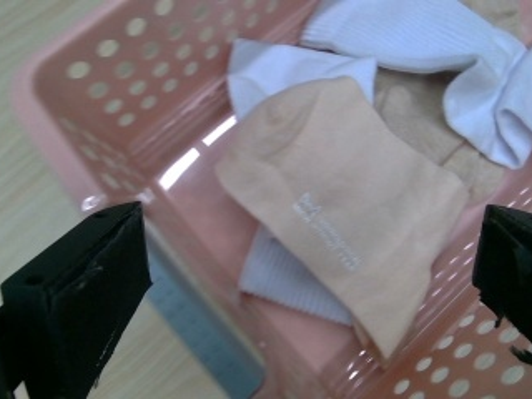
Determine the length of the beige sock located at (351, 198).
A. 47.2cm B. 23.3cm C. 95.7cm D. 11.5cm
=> D
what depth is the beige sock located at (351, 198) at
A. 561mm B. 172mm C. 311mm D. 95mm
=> B
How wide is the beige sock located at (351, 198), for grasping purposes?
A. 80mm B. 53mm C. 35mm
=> A
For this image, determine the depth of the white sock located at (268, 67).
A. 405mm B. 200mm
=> B
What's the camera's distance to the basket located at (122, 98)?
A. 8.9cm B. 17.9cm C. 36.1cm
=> B
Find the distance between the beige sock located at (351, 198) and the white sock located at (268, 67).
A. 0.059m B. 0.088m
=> B
